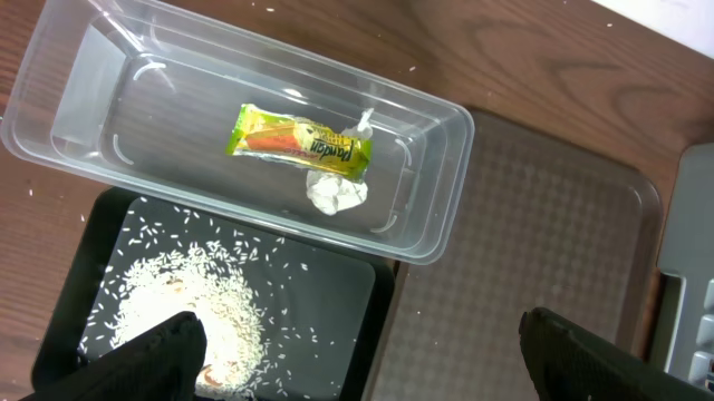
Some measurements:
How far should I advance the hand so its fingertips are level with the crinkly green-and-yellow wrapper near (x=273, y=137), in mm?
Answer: 257 mm
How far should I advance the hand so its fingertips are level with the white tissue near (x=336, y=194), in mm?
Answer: 241 mm
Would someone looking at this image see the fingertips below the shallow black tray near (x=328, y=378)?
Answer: No
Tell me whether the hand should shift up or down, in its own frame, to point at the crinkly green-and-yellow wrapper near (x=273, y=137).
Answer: Down
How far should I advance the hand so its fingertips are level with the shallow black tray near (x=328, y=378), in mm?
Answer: 179 mm
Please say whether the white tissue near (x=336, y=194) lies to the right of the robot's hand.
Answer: No
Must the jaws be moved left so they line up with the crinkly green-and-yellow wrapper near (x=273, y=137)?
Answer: Yes
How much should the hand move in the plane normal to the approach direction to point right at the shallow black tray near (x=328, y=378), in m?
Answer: 0.031 m to the left, 0.251 m down
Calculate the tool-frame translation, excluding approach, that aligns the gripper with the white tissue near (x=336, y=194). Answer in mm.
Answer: 22 mm to the left, 73 mm down
